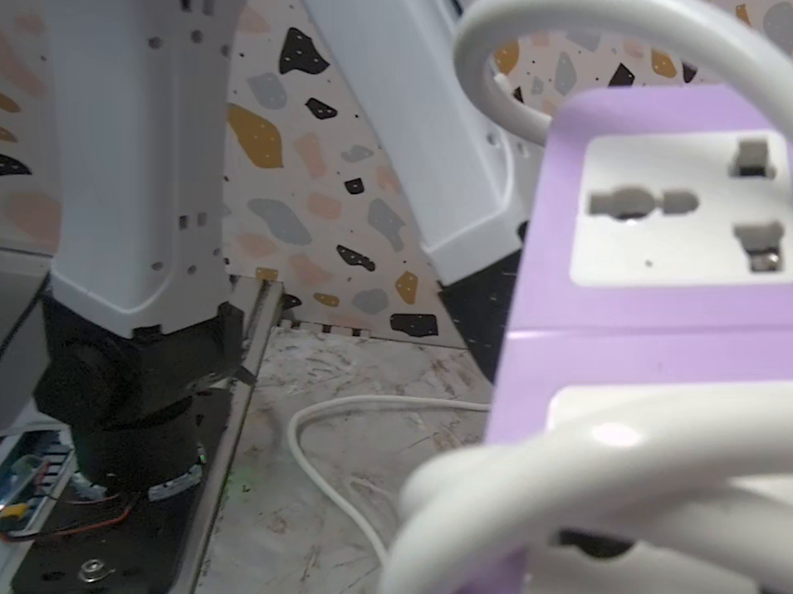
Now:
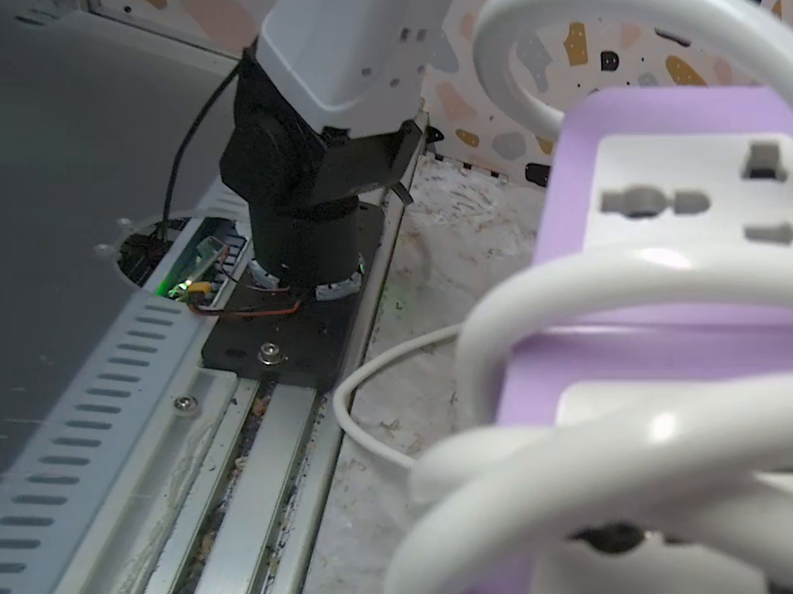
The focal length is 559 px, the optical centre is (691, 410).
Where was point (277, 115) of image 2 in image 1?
[90, 341]
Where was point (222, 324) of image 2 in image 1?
[38, 548]
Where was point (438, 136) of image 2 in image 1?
[294, 302]
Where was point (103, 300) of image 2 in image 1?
out of view
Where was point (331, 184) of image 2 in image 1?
[160, 388]
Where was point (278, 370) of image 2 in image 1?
[103, 585]
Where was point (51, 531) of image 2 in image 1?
out of view
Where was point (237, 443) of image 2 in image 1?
out of view
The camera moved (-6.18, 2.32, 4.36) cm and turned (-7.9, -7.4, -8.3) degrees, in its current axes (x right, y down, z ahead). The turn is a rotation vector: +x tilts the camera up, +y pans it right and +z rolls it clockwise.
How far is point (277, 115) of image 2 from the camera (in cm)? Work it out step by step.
In image 1: (90, 341)
Lens distortion: small, but non-square pixels can throw off triangulation
Estimated depth ≈ 30.4 cm
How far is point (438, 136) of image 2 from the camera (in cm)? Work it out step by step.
In image 1: (294, 302)
Lens distortion: small, but non-square pixels can throw off triangulation
Estimated depth ≈ 65.8 cm
